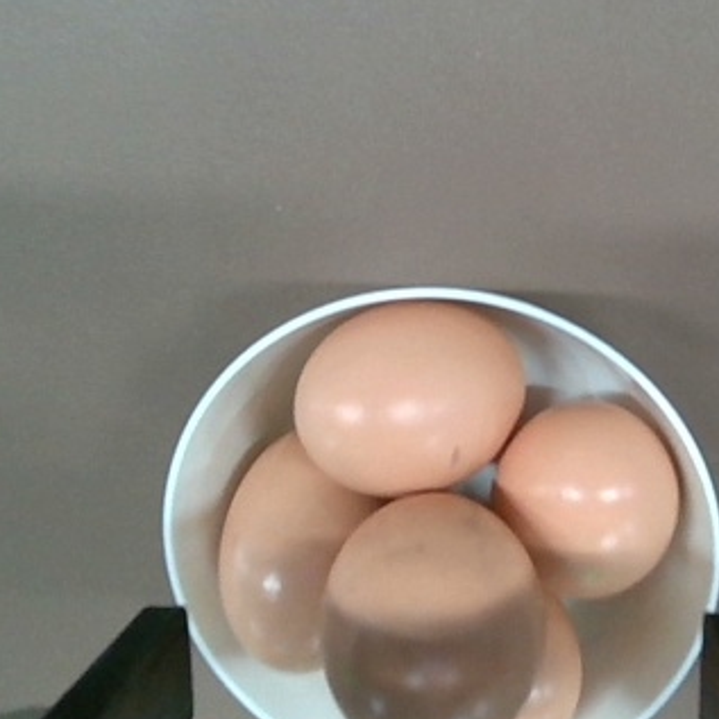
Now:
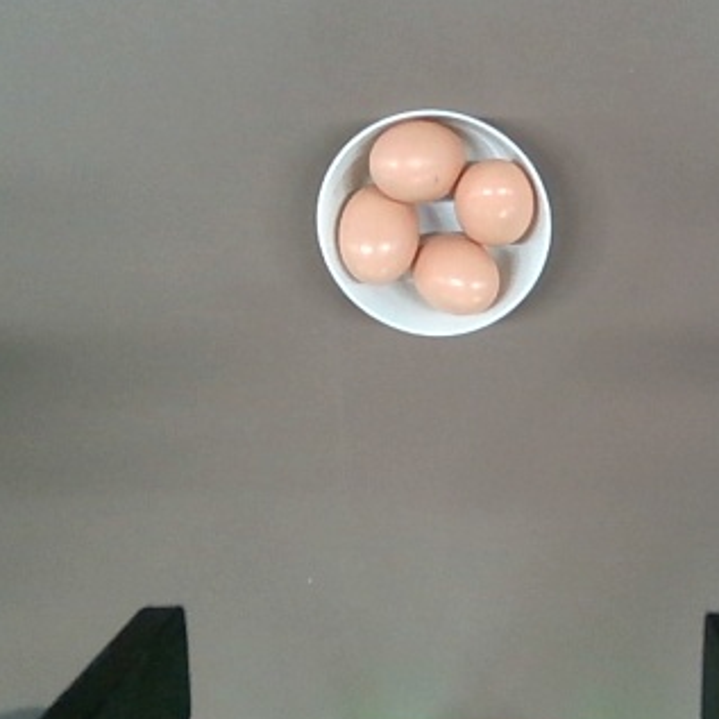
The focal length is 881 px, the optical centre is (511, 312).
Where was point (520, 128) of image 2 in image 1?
[645, 318]
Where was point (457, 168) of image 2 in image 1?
[505, 415]
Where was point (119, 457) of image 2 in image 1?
out of view
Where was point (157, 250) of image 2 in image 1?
out of view
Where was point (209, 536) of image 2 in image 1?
out of view
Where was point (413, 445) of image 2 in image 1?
out of view
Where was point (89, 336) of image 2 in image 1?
out of view
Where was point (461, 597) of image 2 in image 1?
out of view
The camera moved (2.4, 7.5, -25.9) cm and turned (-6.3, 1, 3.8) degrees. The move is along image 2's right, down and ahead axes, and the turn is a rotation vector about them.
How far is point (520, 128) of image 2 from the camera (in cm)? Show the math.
In image 1: (645, 318)
Lens distortion: small
Corrected for the turn = (645, 318) rotated by (6.3, -1, -3.8) degrees = (627, 213)
Shift in x = 627 - 520 = 107 px
Pixels from centre = 627 - 511 = 116 px
Depth = (focal length * move right - pixels from centre * move ahead) / shift = (881 * 2.4 - 116 * (-25.9)) / 107 = (2114.4 - (-3004.4)) / 107 = 5118.8 / 107 = 47.8 cm
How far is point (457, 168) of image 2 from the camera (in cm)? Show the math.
In image 1: (505, 415)
Lens distortion: small
Corrected for the turn = (505, 415) rotated by (6.3, -1, -3.8) degrees = (493, 318)
Shift in y = 318 - 168 = 150 px
Pixels from centre = 318 - 312 = 6 px
Depth = (focal length * move down - pixels from centre * move ahead) / shift = (881 * 7.5 - 6 * (-25.9)) / 150 = (6607.5 - (-155.4)) / 150 = 6762.9 / 150 = 45.1 cm
